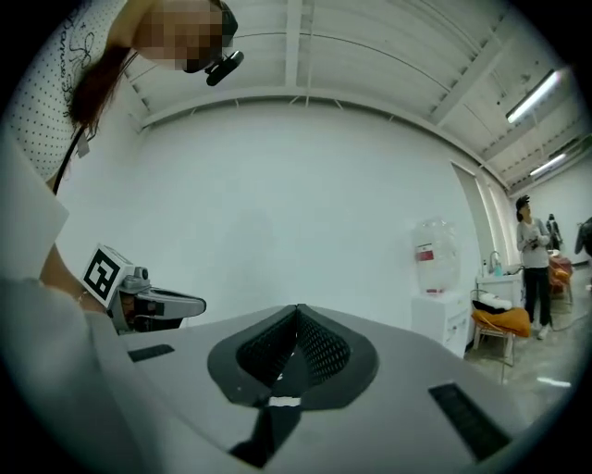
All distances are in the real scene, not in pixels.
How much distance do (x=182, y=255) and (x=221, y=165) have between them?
70.0 centimetres

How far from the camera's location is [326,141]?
3.404ft

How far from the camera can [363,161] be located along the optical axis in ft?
3.311

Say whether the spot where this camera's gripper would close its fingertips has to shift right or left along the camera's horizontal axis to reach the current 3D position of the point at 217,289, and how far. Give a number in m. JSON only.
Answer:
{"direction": "left", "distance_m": 0.452}

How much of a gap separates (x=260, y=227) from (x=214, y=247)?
12.21 inches

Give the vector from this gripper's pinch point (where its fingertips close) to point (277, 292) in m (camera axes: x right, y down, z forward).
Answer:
(-0.102, 0.241, 0.634)

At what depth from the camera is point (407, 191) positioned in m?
0.973

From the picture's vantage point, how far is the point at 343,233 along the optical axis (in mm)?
847

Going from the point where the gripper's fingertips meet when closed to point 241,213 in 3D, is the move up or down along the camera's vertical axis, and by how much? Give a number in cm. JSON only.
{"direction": "up", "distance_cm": 21.0}

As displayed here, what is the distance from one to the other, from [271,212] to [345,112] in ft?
4.691

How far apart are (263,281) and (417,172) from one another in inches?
64.53

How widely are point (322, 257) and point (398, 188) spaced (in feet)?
2.848

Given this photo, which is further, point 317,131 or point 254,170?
point 317,131

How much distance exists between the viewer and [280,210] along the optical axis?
85.8 centimetres

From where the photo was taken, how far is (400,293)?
773mm

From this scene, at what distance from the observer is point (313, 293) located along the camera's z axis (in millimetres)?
752

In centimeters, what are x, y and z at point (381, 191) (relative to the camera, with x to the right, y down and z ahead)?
(63.4, -35.9, 94.8)

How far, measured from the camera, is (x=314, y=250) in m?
0.810

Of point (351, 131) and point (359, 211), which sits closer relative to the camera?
point (359, 211)

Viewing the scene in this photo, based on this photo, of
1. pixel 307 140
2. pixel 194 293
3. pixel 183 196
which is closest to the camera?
pixel 194 293

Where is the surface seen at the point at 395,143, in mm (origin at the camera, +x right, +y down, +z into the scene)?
(1014, -993, 1124)

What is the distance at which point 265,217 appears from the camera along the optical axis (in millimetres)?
841

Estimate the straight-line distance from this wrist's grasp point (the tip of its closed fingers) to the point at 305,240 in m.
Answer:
0.718

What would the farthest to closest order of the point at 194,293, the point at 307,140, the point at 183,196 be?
1. the point at 307,140
2. the point at 183,196
3. the point at 194,293

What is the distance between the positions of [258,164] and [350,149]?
0.762m

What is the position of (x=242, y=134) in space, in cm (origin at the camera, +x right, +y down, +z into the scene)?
(-47.5, -89.5, 100.9)

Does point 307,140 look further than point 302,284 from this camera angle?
Yes
